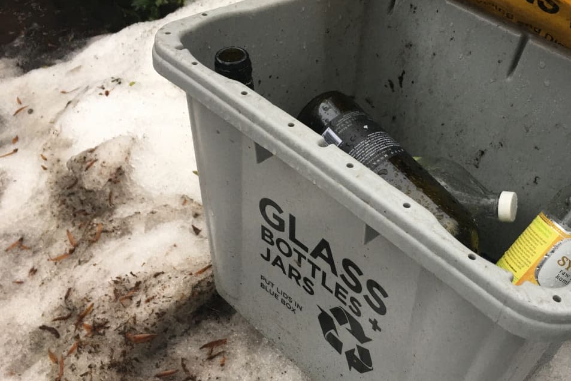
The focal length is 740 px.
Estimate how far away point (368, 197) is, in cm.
55.0
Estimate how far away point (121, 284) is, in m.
0.887
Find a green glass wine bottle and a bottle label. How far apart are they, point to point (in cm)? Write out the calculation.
Green glass wine bottle: at (387, 159), depth ≈ 71.1 cm
Bottle label: at (550, 253), depth ≈ 62.8 cm
Gap across the image ≈ 16.2 cm
Depth gap = 71.1 - 62.8 = 8.3 cm
Straight-line distance = √(gap across the image² + depth gap²) = √(16.2² + 8.3²) = 18.2 cm
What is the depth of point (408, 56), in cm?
85.2
